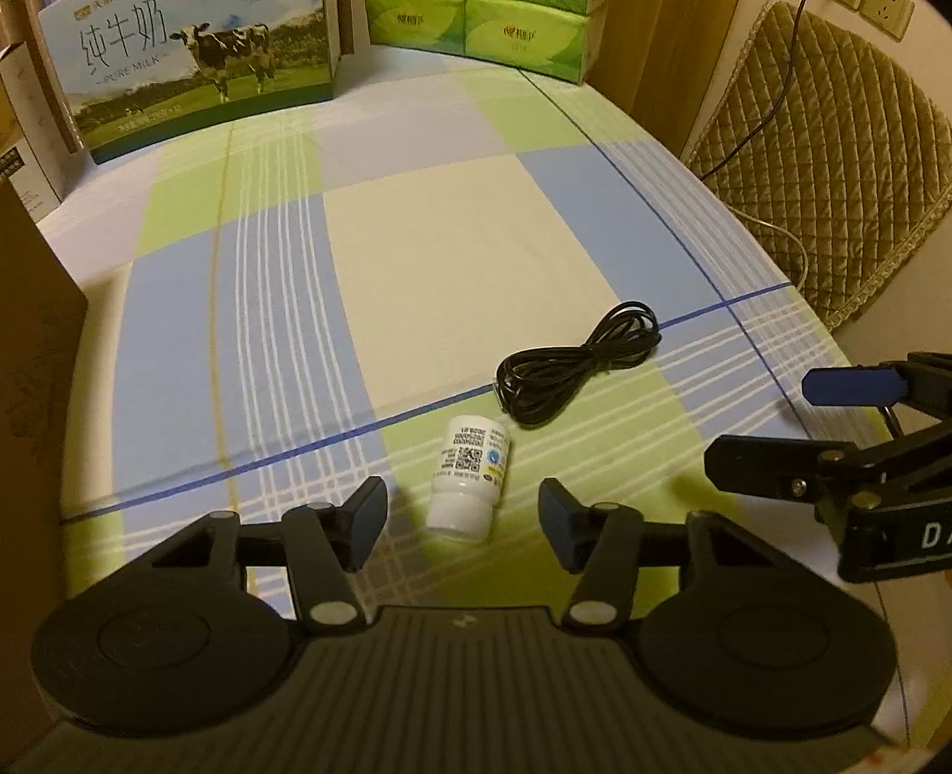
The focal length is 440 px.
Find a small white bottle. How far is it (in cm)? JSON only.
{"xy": [471, 476], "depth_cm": 16.4}
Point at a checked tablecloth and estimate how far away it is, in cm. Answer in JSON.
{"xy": [416, 238], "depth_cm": 25.5}
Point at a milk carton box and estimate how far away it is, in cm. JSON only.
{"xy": [191, 72], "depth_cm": 26.9}
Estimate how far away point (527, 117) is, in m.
0.34
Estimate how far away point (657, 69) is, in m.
0.57
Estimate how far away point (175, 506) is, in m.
0.17
